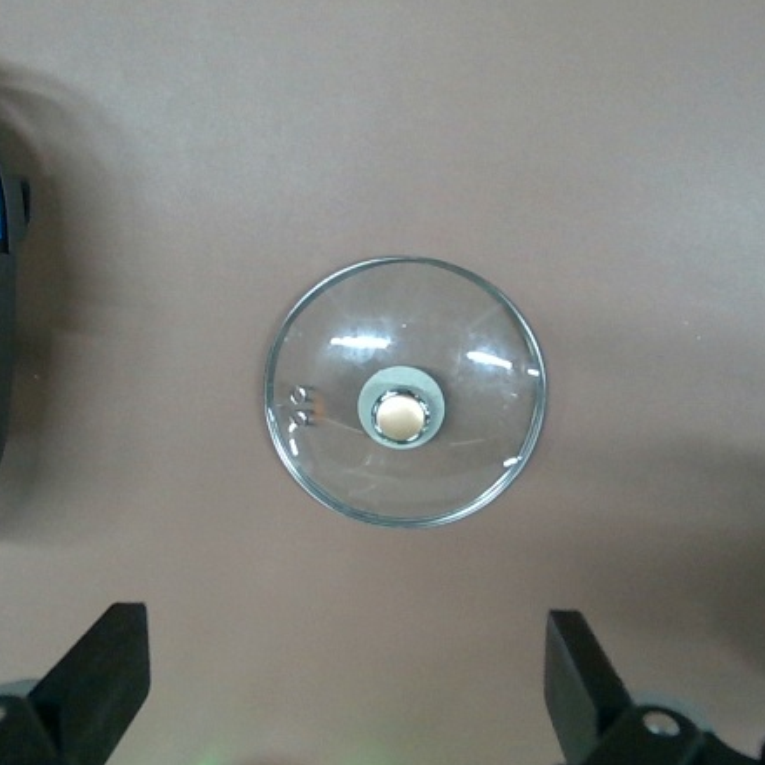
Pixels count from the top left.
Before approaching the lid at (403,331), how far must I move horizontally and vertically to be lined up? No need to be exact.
right by 2 centimeters and up by 8 centimeters

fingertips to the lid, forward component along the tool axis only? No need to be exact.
roughly 42 centimeters

